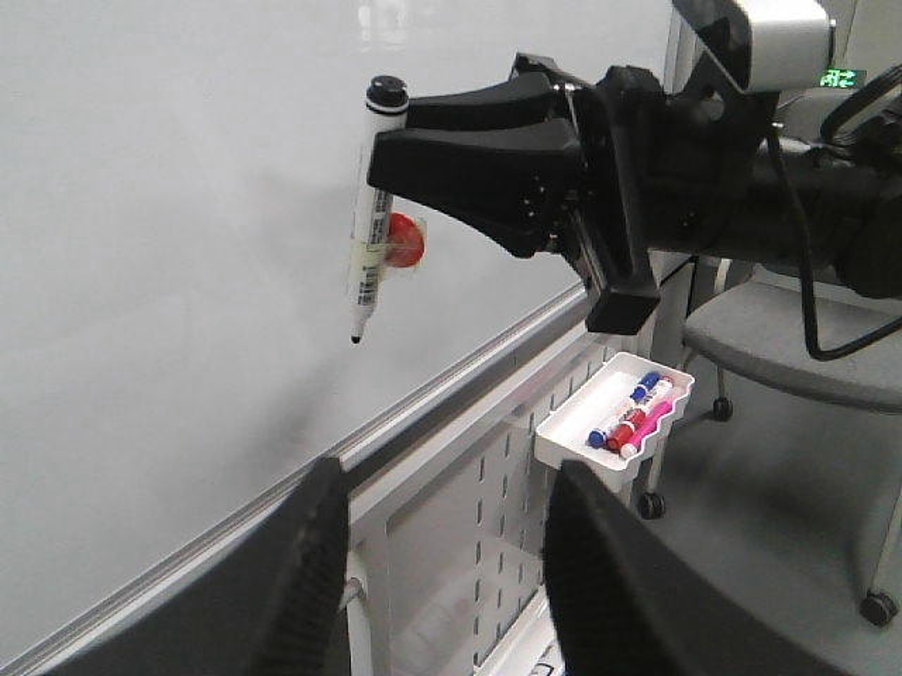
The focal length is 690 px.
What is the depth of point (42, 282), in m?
0.227
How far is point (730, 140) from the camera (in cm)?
26.5
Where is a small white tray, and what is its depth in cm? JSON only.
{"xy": [561, 435], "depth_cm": 63.2}
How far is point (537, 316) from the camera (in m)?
0.552
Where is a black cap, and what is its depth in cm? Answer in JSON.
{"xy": [386, 92], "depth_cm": 23.8}
